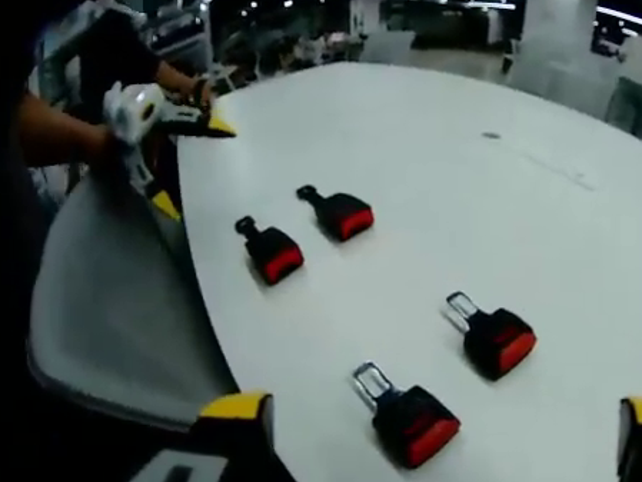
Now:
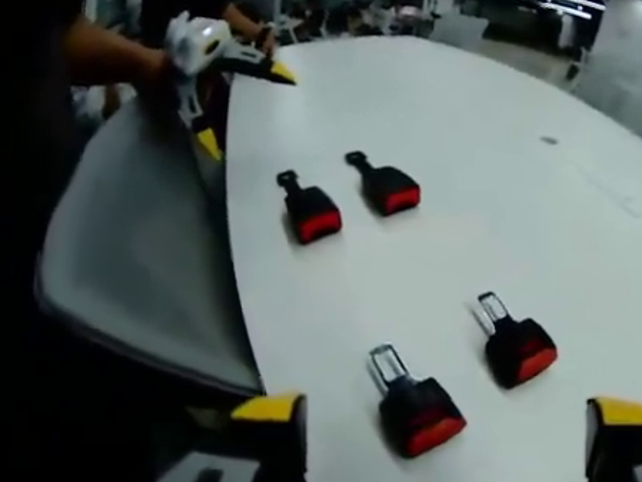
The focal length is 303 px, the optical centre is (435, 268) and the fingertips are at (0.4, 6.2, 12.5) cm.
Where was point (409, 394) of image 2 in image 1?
[398, 405]
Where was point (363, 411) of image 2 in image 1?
[360, 431]
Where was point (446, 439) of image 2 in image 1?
[445, 443]
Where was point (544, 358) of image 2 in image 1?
[523, 343]
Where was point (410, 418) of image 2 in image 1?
[404, 428]
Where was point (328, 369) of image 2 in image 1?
[316, 398]
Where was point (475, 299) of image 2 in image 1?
[444, 302]
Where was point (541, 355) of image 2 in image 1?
[519, 341]
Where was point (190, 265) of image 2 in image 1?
[169, 325]
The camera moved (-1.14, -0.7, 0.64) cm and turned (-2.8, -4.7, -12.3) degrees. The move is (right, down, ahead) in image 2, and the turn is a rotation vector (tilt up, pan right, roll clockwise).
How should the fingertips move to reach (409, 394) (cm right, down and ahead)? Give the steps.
Same point in image 1: (398, 405)
Lens distortion: too large to triangulate
Estimated depth: about 19.3 cm
Right of the camera: about -1.7 cm
Down from the camera: about 8.5 cm
From the fingertips = (right, down, depth) - fingertips = (-1.7, 8.5, 19.3) - (0.4, 6.2, 12.5) = (-2.1, 2.3, 6.8) cm
Between the fingers? no
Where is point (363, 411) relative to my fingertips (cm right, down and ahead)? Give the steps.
Same point in image 1: (360, 431)
Lens distortion: too large to triangulate
Estimated depth: about 20.4 cm
Right of the camera: about -5.3 cm
Down from the camera: about 10.6 cm
From the fingertips = (right, down, depth) - fingertips = (-5.3, 10.6, 20.4) - (0.4, 6.2, 12.5) = (-5.7, 4.4, 7.9) cm
Between the fingers? no
